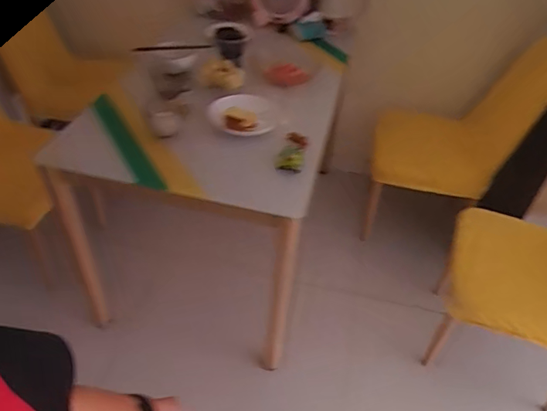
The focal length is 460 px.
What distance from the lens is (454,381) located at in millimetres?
1550

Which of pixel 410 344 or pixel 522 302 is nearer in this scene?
pixel 522 302

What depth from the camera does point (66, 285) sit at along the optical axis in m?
1.594

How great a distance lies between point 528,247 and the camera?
4.657 ft

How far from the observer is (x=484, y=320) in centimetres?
133.5

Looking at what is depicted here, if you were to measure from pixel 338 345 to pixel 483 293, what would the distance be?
0.534m

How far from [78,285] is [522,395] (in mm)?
1523

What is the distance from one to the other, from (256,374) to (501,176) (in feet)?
3.579

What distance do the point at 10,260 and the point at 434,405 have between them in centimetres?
154.0

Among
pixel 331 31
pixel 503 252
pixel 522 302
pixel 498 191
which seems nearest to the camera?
pixel 522 302

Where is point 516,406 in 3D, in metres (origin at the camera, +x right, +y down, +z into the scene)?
(0.787, 0.652, 1.477)

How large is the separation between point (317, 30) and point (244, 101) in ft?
2.323

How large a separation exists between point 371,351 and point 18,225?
1.321 m

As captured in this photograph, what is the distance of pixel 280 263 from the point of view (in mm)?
1573

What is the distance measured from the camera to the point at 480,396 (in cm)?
152.2

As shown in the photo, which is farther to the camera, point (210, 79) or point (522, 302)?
point (210, 79)

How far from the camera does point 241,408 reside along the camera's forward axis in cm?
147.6

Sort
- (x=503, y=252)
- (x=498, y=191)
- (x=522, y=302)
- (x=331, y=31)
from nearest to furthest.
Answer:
(x=522, y=302), (x=503, y=252), (x=498, y=191), (x=331, y=31)

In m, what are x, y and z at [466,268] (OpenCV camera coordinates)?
(0.614, 0.201, 1.452)

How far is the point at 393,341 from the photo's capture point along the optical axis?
164.2cm

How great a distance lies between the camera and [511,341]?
4.799 ft

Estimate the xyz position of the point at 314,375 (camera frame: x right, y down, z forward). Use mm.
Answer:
(140, 589, 1575)

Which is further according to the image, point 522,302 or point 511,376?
point 511,376
